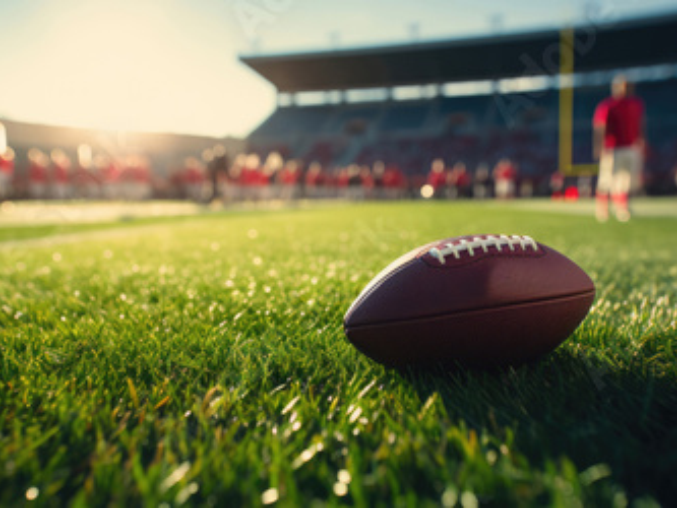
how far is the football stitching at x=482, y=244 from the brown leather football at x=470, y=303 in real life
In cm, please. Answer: around 6.9 centimeters
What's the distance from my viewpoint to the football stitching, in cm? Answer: around 64.0 centimeters
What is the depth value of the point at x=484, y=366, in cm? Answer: around 64.3 centimeters
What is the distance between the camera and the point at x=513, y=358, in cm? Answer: around 64.1 centimeters
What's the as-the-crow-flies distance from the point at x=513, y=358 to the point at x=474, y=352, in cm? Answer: around 4.9 centimeters
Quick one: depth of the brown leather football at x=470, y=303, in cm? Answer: around 61.5 centimeters
